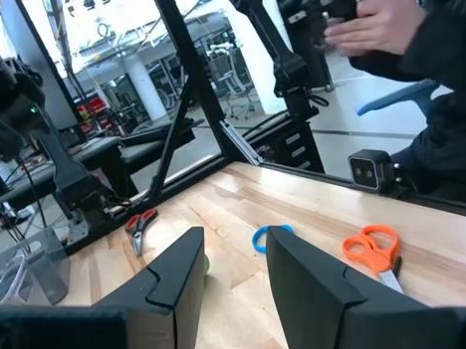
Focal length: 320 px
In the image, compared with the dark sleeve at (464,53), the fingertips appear lower.
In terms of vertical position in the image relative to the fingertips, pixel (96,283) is further down.
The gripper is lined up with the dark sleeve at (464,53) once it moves 29.0 centimetres right and 7.0 centimetres up.
